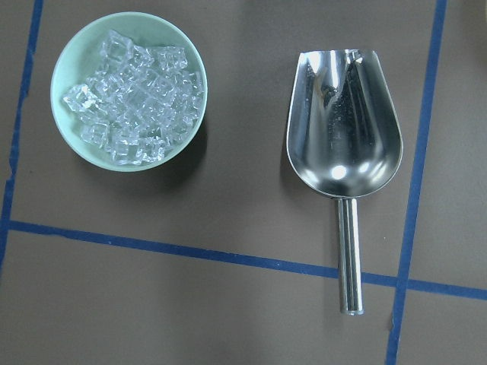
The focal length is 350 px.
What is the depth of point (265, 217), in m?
0.347
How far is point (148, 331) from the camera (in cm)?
35.1
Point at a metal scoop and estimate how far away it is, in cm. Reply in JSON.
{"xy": [344, 133], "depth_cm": 32.0}
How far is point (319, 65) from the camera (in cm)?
33.0
